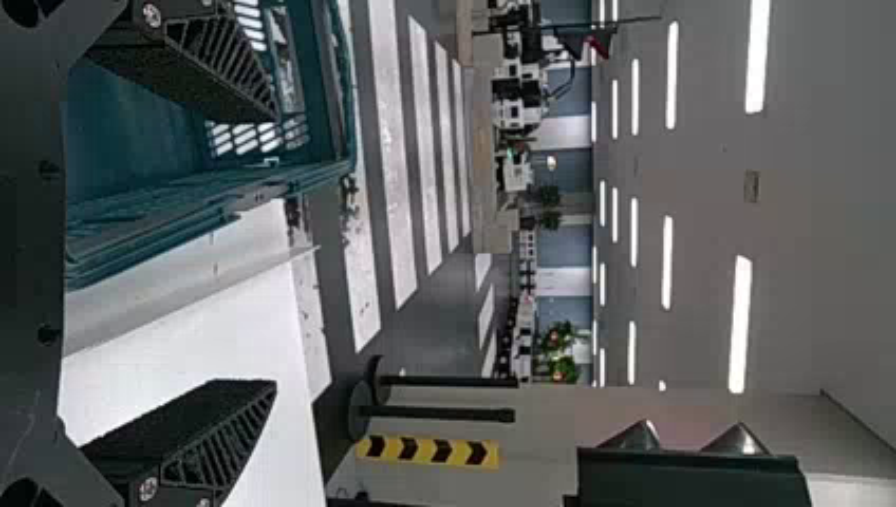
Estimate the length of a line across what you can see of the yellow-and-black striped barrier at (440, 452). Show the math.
Actual span ≈ 77.0 cm
Endpoints: (357, 447), (497, 456)
Span in pixels = √((497 - 357)² + (456 - 447)²) = 140 px
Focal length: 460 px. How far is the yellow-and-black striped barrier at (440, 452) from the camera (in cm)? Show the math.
Distance = focal length × actual span / span in pixels = 460 × 77.0 / 140 = 253.0 cm
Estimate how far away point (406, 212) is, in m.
3.586
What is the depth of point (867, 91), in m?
2.330
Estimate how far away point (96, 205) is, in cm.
30.4
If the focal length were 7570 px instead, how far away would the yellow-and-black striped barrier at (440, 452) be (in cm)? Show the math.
Distance = focal length × actual span / span in pixels = 7570 × 77.0 / 140 = 4163.5 cm
